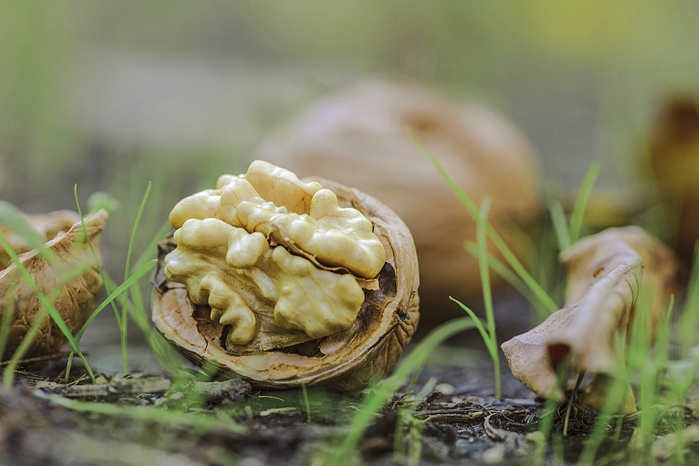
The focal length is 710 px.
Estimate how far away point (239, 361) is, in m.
0.076
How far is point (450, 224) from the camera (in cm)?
12.7
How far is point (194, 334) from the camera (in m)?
0.077
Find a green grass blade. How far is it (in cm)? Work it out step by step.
Pixel: (487, 290)
Opposite edges: (483, 200), (497, 397)
Apparent size = √((497 − 483)² + (397 − 200)²) = 197 px
Real size ≈ 2.5 cm
Distance = focal length × real size ÷ apparent size = 710 × 2.5 ÷ 197 = 9.0 cm
